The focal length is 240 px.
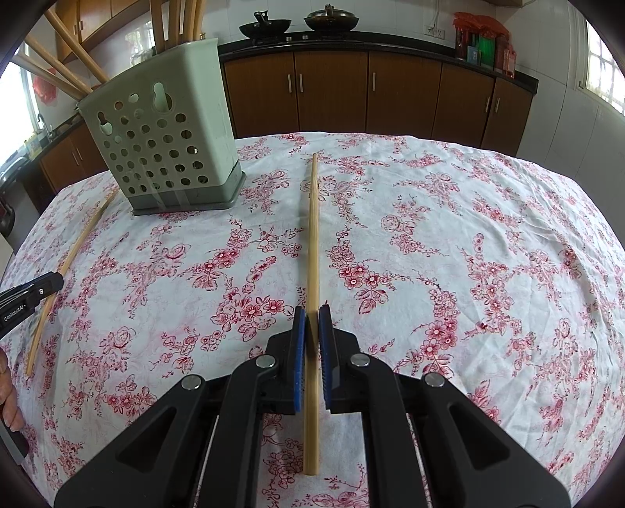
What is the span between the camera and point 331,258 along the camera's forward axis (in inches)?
6.16

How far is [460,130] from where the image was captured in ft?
3.658

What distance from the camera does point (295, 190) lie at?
0.684ft

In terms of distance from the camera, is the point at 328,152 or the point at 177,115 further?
the point at 328,152

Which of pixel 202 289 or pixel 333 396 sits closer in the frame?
pixel 333 396

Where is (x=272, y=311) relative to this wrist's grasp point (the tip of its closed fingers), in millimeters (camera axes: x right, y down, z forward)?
(-24, -4, 4)

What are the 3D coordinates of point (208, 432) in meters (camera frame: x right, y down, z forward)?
(-0.032, 0.055, 0.054)

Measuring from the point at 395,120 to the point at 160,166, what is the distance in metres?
1.328

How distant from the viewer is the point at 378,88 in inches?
39.66

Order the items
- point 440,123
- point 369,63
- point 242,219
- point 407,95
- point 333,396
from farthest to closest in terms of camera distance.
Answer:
point 440,123 → point 407,95 → point 369,63 → point 242,219 → point 333,396

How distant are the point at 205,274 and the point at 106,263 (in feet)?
0.389

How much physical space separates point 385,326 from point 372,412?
0.251 ft

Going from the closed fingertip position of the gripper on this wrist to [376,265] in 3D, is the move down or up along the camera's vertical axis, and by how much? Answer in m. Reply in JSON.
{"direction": "up", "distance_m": 0.029}

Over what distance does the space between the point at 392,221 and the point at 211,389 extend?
16.3cm

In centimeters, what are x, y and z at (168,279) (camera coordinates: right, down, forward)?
(-10.2, 1.8, 15.0)

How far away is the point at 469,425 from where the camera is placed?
0.042 metres

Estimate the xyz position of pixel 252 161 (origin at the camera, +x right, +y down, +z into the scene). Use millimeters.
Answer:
(-67, -104, 252)

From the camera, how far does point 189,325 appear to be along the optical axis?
0.417ft

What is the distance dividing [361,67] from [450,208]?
116.9 centimetres

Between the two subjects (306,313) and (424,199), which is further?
(424,199)

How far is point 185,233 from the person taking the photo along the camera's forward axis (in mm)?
180

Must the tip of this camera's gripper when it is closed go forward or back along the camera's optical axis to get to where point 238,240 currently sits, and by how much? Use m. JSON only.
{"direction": "forward", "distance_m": 0.042}

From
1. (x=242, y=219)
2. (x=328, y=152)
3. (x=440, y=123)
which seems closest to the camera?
(x=242, y=219)

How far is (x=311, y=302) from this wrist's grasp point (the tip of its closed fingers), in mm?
10

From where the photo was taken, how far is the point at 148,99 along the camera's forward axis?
0.375ft

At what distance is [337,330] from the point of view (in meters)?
0.097

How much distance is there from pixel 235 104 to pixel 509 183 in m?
1.323
